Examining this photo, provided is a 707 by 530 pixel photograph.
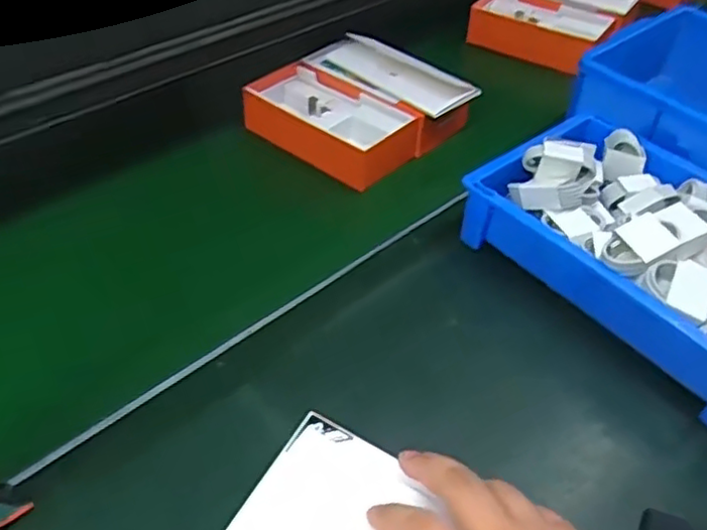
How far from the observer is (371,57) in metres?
0.78

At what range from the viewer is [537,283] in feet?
2.00

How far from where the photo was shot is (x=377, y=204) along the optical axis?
890mm

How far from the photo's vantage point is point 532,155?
61.9 centimetres

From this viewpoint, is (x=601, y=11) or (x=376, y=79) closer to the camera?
(x=376, y=79)

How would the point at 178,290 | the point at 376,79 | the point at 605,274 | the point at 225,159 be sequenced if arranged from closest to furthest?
the point at 605,274
the point at 376,79
the point at 178,290
the point at 225,159

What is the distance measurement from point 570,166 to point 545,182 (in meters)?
0.03

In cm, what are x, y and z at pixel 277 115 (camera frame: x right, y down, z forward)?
(-8.4, -16.7, 73.2)

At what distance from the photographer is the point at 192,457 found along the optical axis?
18.49 inches

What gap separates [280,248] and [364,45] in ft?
0.95

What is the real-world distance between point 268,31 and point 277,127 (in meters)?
0.38

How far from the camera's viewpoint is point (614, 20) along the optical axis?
929 millimetres

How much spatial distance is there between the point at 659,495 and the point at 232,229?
0.63 metres

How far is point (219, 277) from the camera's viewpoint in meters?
0.89

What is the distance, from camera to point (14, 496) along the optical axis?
435mm

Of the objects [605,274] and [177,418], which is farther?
[605,274]

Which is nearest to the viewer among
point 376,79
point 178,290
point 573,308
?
point 573,308

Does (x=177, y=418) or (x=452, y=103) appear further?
(x=452, y=103)

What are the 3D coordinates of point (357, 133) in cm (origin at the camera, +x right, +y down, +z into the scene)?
(0.5, -15.3, 76.2)

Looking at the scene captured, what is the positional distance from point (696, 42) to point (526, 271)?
1.529ft

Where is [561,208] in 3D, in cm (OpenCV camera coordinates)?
(18.7, -5.1, 59.2)

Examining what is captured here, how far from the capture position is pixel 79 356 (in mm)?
808

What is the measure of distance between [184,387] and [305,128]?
1.106ft
